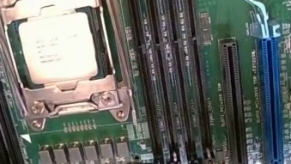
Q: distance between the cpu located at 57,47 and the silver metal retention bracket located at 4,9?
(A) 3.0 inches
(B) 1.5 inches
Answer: (B)
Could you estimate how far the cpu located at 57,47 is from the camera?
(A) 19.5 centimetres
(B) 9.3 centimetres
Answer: (A)
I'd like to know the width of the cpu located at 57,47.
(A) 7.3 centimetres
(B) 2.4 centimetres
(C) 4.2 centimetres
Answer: (C)
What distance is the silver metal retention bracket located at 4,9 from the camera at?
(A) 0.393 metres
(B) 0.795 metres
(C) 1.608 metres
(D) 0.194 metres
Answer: (D)
